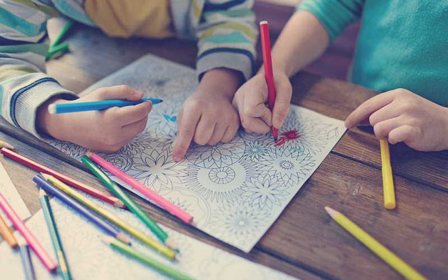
In this photo, of the red colored pencil near 267,69 and the green colored pencil near 110,217, the more distant one is the red colored pencil.
The camera is separated from the pink colored pencil near 143,189 by 0.462 m.
The real-world distance between the red colored pencil near 267,69 and the coloring book page near 217,169 is approximately 0.139 m.
The depth at the coloring book page near 217,169 is 0.497 m.
Seen from the camera, pixel 191,161 lies further off than pixel 442,215 by about 0.067 m.
The range from the camera to the blue colored pencil near 96,105 is 0.484 m.
Pixel 214,161 appears at a camera distance of 0.509 m.
